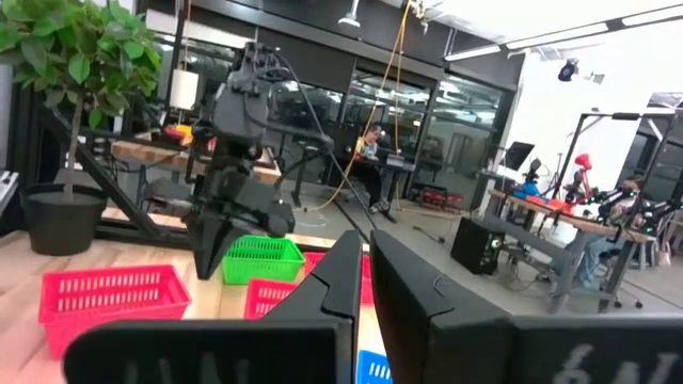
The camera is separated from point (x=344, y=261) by 8.2 centimeters.
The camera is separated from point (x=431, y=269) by 7.9 centimeters.
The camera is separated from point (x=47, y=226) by 57.4 centimeters.
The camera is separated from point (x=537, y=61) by 430.2 centimeters.
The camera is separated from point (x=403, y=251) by 9.0 centimeters.
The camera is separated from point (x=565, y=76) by 404.6 centimeters.
